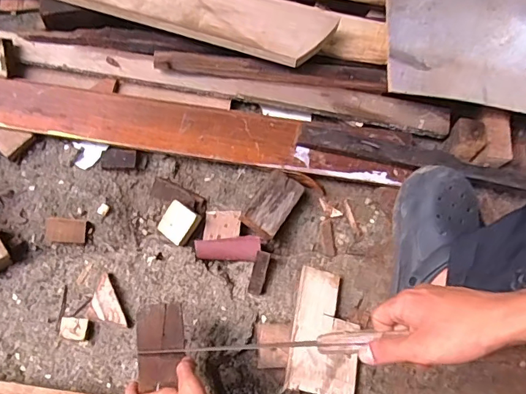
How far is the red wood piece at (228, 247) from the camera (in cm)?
72.4
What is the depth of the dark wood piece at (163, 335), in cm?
57.6
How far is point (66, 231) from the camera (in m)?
0.735
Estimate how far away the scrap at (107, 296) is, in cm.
70.5
